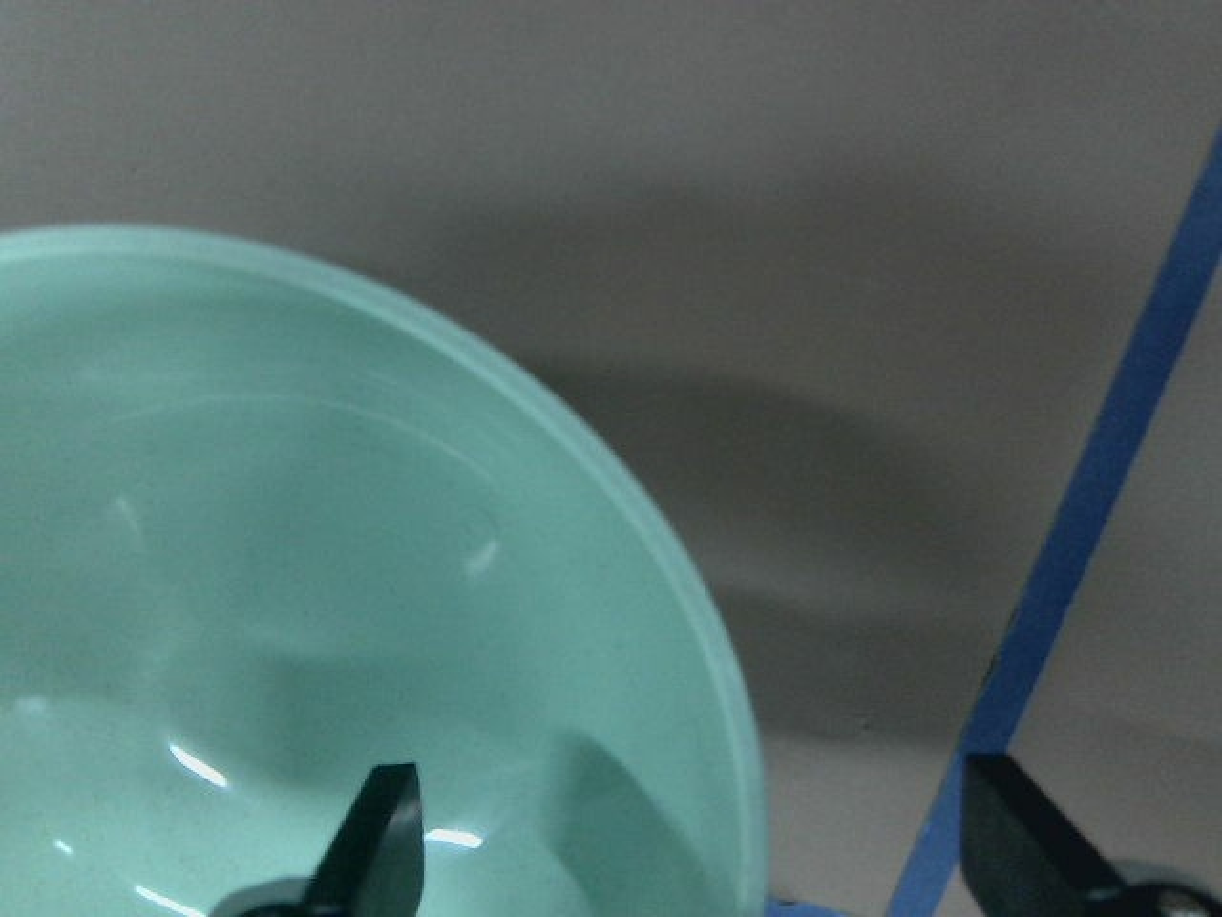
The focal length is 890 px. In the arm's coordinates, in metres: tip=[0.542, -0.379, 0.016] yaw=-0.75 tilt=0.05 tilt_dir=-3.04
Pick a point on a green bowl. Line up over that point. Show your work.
Green bowl: at (316, 545)
Going straight down, the gripper lands at: (684, 779)
Error right in the picture: about -0.069 m
Error up in the picture: about 0.041 m
Picture right, in the arm's axes = (cos(yaw), sin(yaw)) = (cos(-0.75), sin(-0.75)) = (0.732, -0.682)
Picture up, in the arm's axes = (-sin(yaw), cos(yaw)) = (0.682, 0.732)
Move = error right * picture right + error up * picture up = -0.069 * (0.732, -0.682) + 0.041 * (0.682, 0.732) = (-0.023, 0.077) m
New position = tip + move = (0.542, -0.379) + (-0.023, 0.077) = (0.519, -0.302) m
Length of the move = sqrt((-0.023)^2 + 0.077^2) = 0.080 m
Lined up to begin with (within 0.02 m)? 0.080 >= 0.02, so no
